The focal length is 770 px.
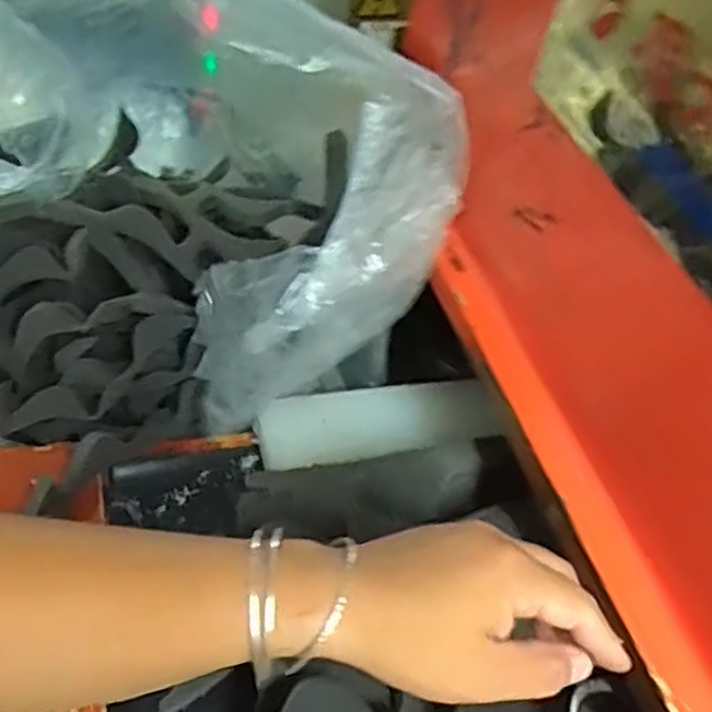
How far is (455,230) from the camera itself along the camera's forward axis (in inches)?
22.91

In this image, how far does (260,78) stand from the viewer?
668mm

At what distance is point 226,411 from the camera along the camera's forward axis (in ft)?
1.98

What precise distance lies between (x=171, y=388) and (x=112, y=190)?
0.607 feet

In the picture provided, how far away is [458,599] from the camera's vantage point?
0.31 metres

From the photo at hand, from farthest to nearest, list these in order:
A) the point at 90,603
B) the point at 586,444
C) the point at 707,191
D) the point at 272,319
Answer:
the point at 707,191, the point at 272,319, the point at 586,444, the point at 90,603

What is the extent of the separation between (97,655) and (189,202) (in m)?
0.44

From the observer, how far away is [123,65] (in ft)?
2.15

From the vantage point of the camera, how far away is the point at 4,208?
0.58 meters

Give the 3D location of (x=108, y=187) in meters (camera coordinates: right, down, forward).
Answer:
(-0.217, -0.148, 0.658)

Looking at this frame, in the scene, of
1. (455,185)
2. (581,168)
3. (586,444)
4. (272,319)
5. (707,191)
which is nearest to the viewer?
(586,444)

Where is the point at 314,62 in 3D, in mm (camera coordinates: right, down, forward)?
(-33, -226, 603)

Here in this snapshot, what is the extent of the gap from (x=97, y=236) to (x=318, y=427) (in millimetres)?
235

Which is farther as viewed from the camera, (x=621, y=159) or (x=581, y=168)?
(x=621, y=159)

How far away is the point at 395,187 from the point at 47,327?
27.6 cm

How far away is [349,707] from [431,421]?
267mm

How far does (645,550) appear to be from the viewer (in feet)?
1.30

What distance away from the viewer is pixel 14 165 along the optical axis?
0.55 metres

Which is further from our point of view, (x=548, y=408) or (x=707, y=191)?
(x=707, y=191)

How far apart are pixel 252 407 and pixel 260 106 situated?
0.28m

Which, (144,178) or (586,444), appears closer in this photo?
(586,444)

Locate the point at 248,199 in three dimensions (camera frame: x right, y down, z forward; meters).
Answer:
(-0.094, -0.136, 0.665)

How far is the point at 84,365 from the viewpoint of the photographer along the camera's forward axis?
59.6 centimetres
